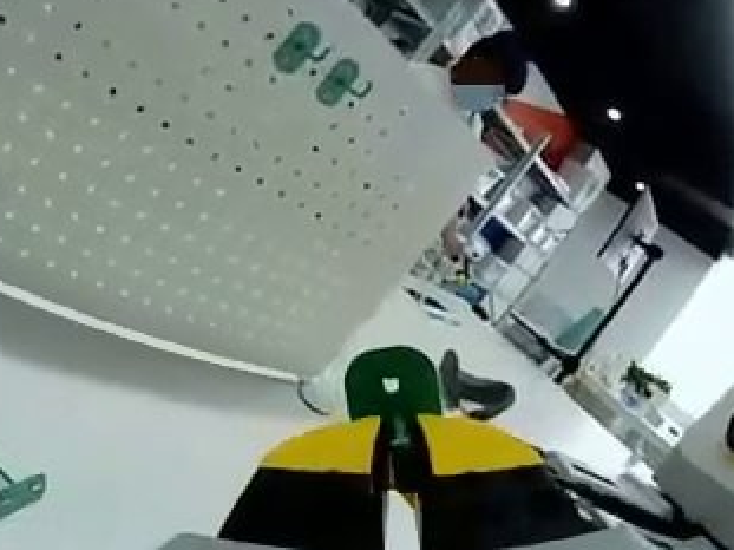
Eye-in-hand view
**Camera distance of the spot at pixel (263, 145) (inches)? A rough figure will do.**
16

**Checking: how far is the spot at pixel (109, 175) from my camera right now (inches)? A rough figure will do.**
14

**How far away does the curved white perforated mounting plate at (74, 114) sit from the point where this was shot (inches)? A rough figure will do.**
12

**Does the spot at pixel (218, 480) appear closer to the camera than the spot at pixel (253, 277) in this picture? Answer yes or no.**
yes

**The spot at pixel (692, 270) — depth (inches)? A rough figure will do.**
192

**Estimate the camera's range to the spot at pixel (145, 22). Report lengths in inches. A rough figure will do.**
12

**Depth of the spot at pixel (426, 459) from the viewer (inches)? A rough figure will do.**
4

